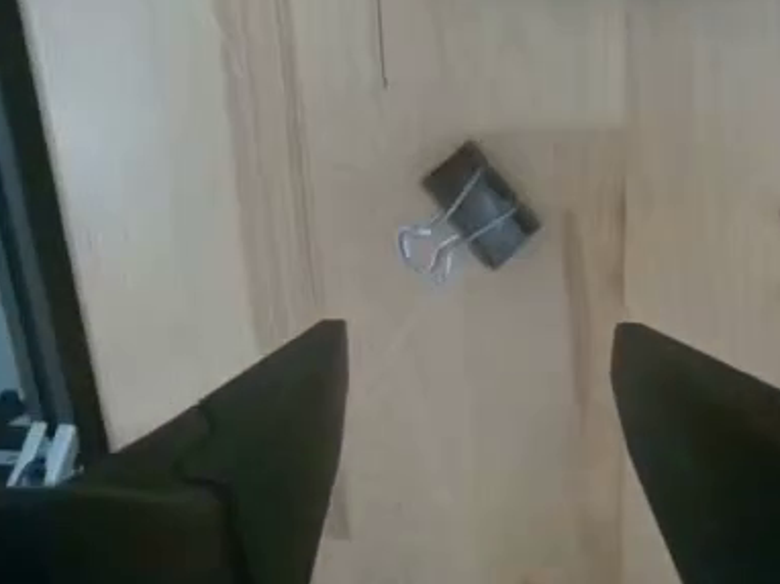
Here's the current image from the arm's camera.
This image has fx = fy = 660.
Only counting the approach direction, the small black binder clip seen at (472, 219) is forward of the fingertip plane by 8.1 cm.
